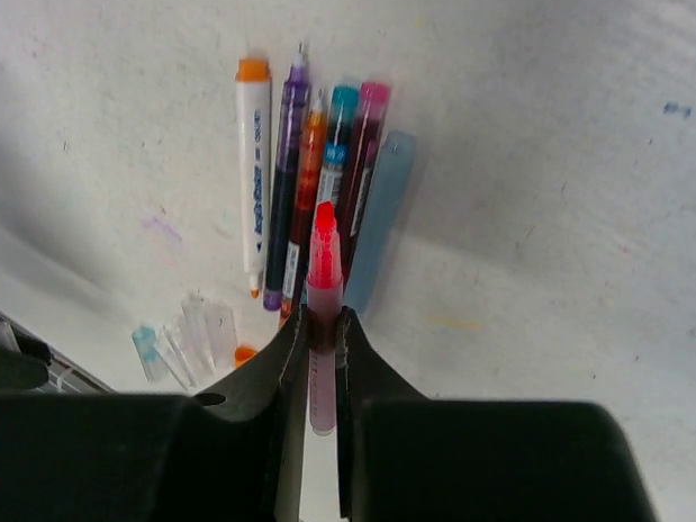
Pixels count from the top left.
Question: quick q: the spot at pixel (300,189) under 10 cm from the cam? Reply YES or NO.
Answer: NO

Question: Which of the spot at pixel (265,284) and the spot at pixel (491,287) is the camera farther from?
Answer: spot at pixel (265,284)

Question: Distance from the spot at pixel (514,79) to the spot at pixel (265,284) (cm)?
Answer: 14

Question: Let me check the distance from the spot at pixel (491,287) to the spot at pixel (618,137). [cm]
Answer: 7

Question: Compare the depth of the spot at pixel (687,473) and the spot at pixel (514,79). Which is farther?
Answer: spot at pixel (687,473)

